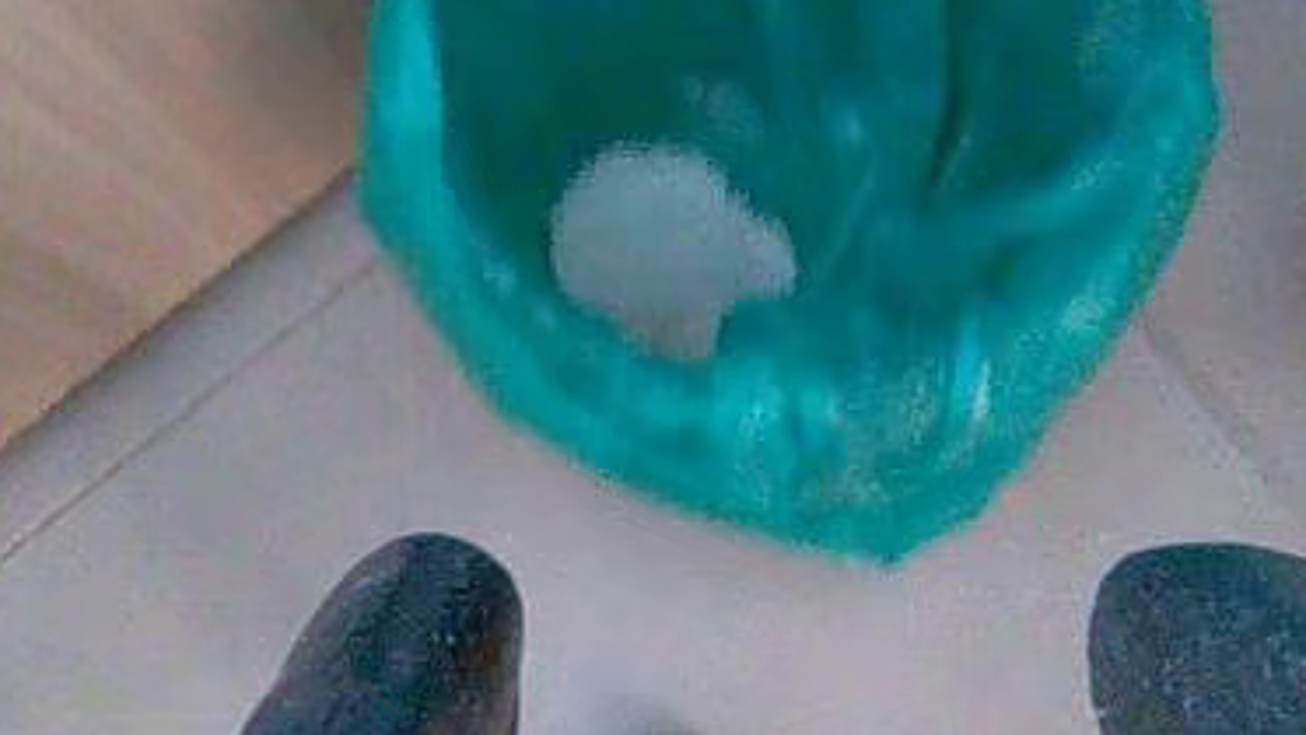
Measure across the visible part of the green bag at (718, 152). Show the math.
Actual size ≈ 28.3 cm
Opposite edges: (362, 152), (1213, 152)
Apparent size = 1213 − 362 = 851 px
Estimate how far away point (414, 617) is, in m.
0.085
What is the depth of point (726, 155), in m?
0.623
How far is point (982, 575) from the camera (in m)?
0.661
